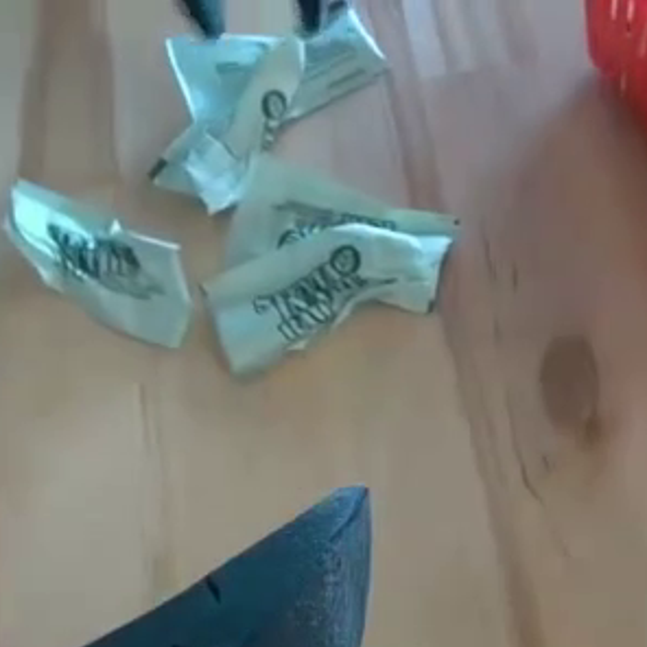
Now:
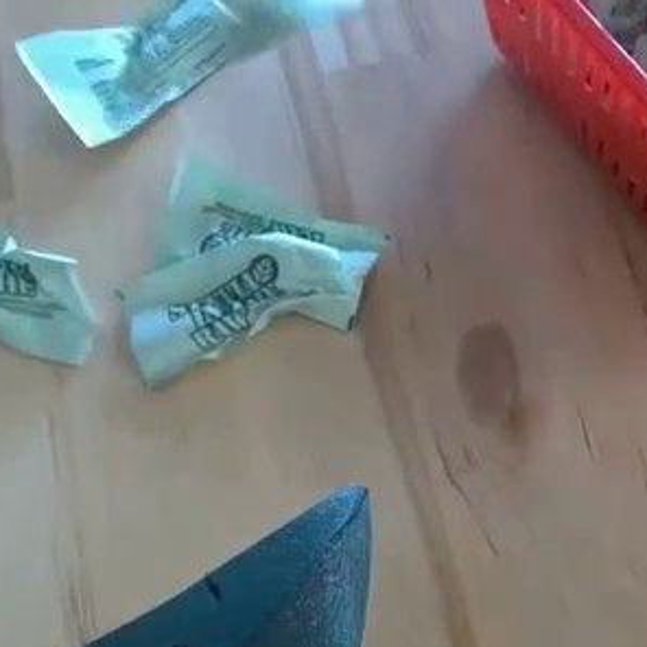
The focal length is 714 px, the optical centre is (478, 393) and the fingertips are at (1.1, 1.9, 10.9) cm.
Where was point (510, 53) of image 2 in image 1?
[606, 68]
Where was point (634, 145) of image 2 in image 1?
out of view
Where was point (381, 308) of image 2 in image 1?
[461, 302]
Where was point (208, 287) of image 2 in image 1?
[291, 279]
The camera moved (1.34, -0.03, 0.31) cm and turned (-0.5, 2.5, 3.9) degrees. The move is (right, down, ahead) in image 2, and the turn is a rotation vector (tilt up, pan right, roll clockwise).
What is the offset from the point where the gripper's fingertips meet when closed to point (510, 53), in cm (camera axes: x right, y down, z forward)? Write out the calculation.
In image 1: (606, 68)
Lens distortion: small
Corrected for the turn = (606, 68) rotated by (0.5, -2.5, -3.9) degrees = (552, 56)
Parallax in x = 552 - 510 = 42 px
Pixels from centre = 552 - 478 = 74 px
Depth = (focal length · move right - pixels from centre · move ahead) / parallax = (714 · 1.34 - 74 · 0.31) / 42 = (956.76 - 22.94) / 42 = 933.82 / 42 = 22.2 cm
Right of the camera = (x - centre x) · depth / focal length = (510 - 478) · 22.2 / 714 = 1.0 cm
Down from the camera = (y - centre y) · depth / focal length = (53 - 393) · 22.2 / 714 = -10.6 cm
Offset = (right, down, depth) - fingertips = (1.0, -10.6, 22.2) - (1.1, 1.9, 10.9) = (-0.1, -12.5, 11.3) cm
Would the fingertips close on that exact spot? no
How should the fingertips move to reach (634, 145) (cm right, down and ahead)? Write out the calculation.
In image 1: out of view, so can't triangulate
Depth ≈ 17.4 cm
Right of the camera = (x - centre x) · depth / focal length = (634 - 478) · 17.4 / 714 = 3.8 cm
Down from the camera = (y - centre y) · depth / focal length = (145 - 393) · 17.4 / 714 = -6.0 cm
Offset = (right, down, depth) - fingertips = (3.8, -6.0, 17.4) - (1.1, 1.9, 10.9) = (2.7, -7.9, 6.5) cm
Would the fingertips close on that exact spot? no
